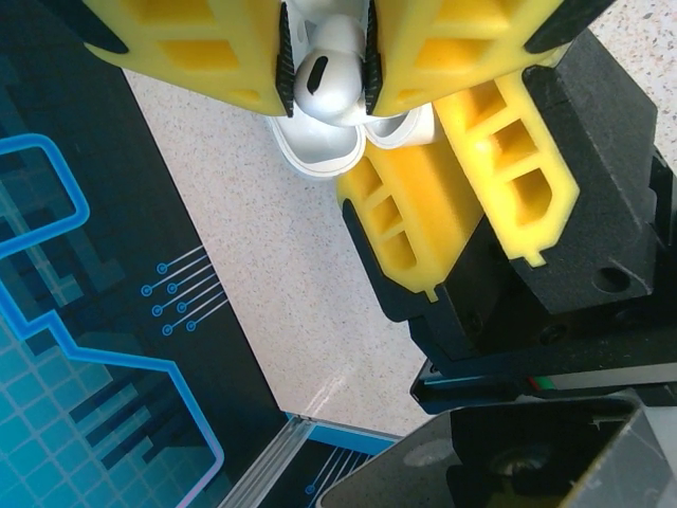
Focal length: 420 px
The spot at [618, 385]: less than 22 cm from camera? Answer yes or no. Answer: yes
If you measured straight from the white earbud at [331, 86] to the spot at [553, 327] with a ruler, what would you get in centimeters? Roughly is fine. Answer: 7 cm
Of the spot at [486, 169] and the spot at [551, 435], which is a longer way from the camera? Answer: the spot at [486, 169]
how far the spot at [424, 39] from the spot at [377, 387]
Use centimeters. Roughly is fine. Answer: 64 cm
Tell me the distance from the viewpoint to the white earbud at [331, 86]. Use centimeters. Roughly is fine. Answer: 8 cm
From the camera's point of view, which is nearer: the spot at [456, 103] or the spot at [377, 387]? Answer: the spot at [456, 103]
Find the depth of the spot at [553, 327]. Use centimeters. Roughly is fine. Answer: 10 cm
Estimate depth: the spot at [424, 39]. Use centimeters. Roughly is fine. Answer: 6 cm
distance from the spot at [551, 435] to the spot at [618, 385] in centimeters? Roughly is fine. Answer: 4 cm
